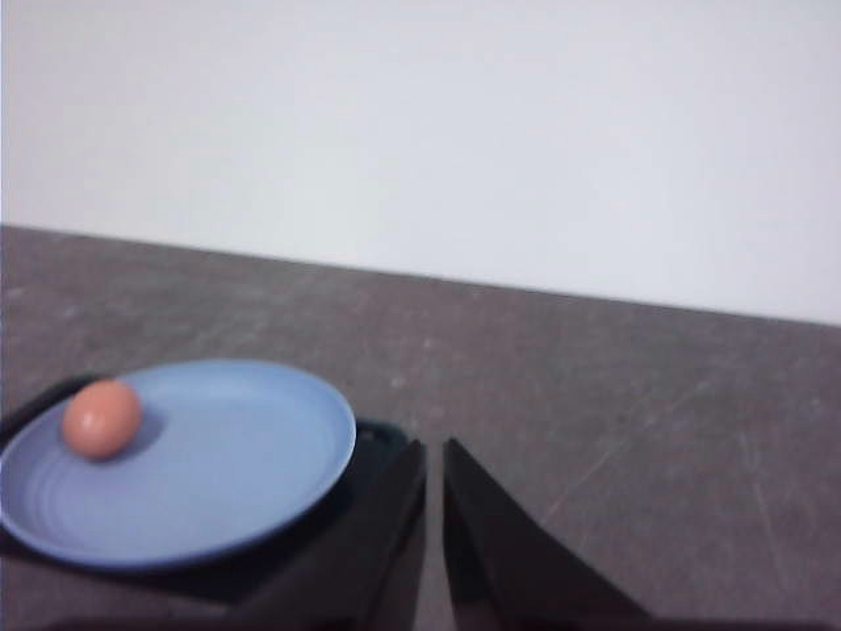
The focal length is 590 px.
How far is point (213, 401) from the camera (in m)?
0.43
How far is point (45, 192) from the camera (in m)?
0.76
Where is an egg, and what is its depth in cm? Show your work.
Location: (100, 423)
Endpoints: (77, 394), (127, 444)
Size in pixels = √((127 − 77)² + (444 − 394)²) = 71 px
Real size ≈ 4.3 cm
Distance from the camera = focal length × real size / size in pixels = 590 × 4.3 / 71 = 35.7 cm
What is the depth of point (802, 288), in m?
0.71
